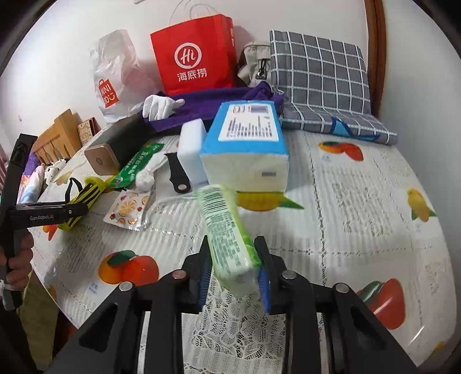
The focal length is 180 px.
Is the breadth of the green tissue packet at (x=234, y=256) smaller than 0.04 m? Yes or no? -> Yes
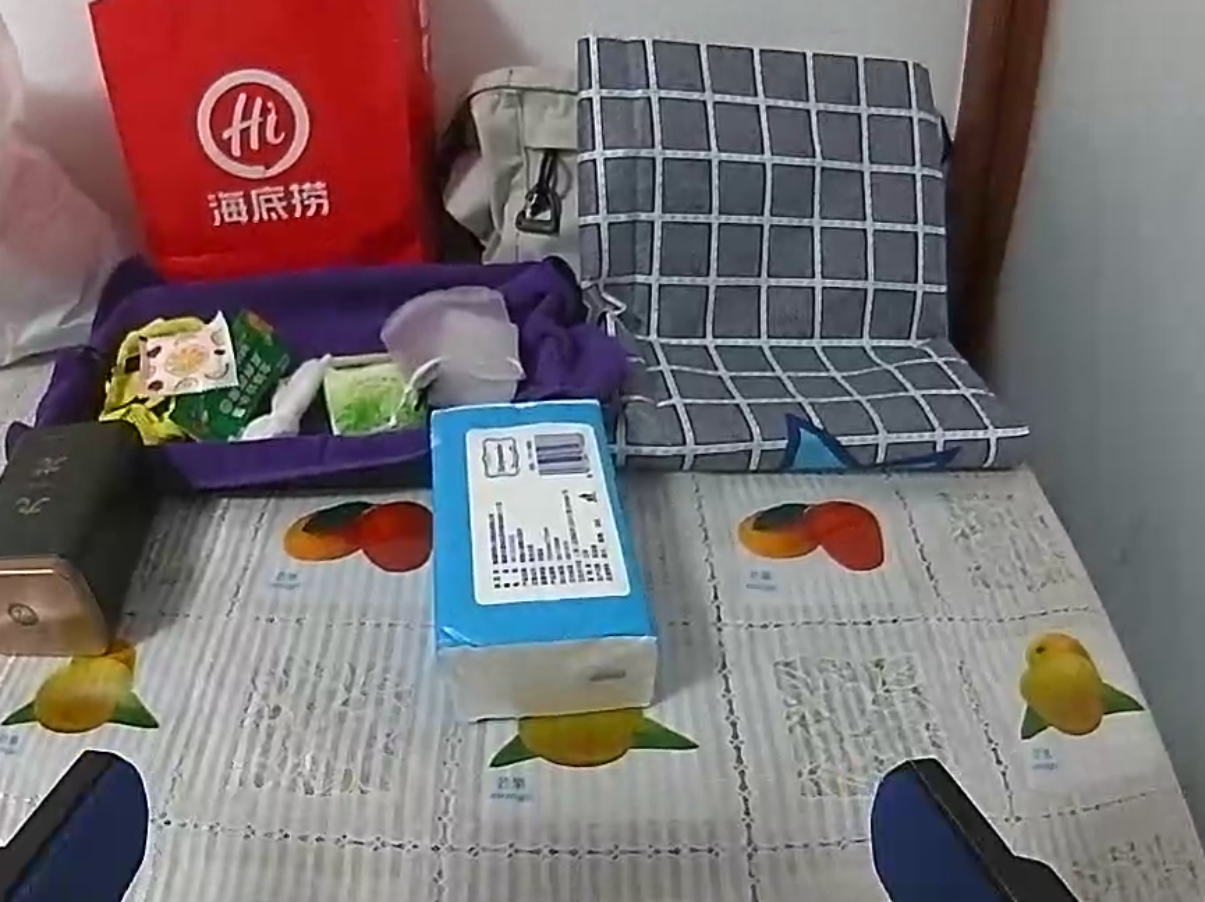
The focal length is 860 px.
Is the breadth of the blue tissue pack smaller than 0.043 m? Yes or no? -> No
